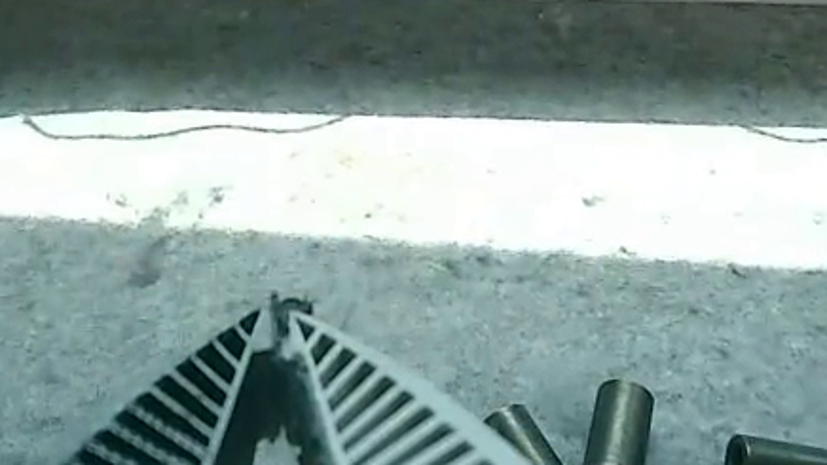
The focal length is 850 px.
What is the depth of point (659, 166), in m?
0.384
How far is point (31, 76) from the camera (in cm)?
42.9
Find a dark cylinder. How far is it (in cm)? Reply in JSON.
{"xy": [619, 439], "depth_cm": 26.4}
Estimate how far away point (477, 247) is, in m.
0.345
